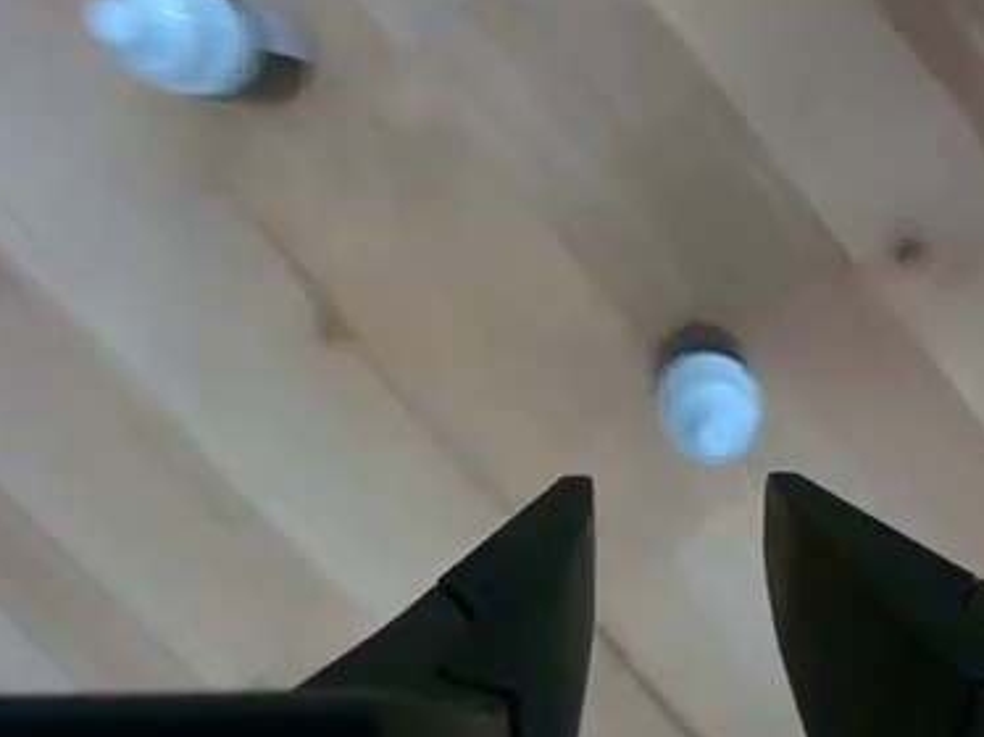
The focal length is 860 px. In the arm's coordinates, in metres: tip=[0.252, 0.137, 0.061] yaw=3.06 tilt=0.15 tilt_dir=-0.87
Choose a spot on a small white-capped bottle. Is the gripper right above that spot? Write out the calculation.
Small white-capped bottle: at (706, 401)
Where the gripper would land: (701, 441)
Error right in the picture ≈ 0.001 m
Error up in the picture ≈ 0.006 m
Picture right, in the arm's axes = (cos(yaw), sin(yaw)) = (cos(3.06), sin(3.06)) = (-0.997, 0.082)
Picture up, in the arm's axes = (-sin(yaw), cos(yaw)) = (-0.082, -0.997)
Move = error right × picture right + error up × picture up = 0.001 × (-0.997, 0.082) + 0.006 × (-0.082, -0.997) = (-0.001, -0.006) m
Target = tip + move = (0.252, 0.137) + (-0.001, -0.006) = (0.251, 0.131) m
Distance to move = √((-0.001)² + (-0.006)²) = 0.006 m
Lined up (within 0.02 m)? 0.006 < 0.02, so yes
